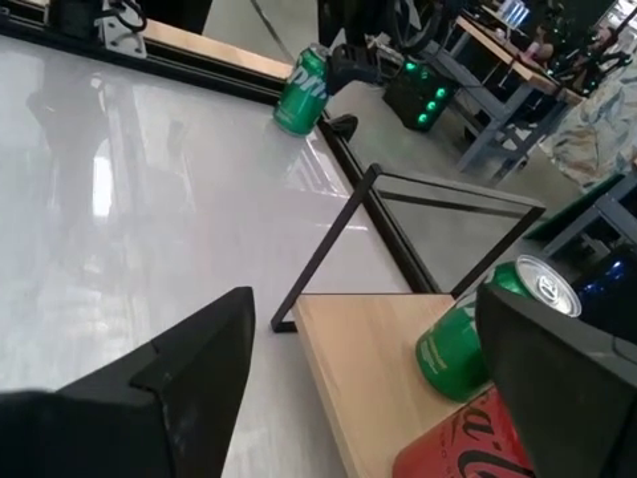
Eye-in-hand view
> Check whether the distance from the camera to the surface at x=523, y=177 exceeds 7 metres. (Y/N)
N
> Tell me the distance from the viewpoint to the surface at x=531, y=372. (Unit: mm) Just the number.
82
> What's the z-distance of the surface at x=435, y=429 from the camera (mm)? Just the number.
261
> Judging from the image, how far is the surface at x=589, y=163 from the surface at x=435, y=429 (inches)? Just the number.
167.7
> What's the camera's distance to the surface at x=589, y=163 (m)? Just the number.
3.749
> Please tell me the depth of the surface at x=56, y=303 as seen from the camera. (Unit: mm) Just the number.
309
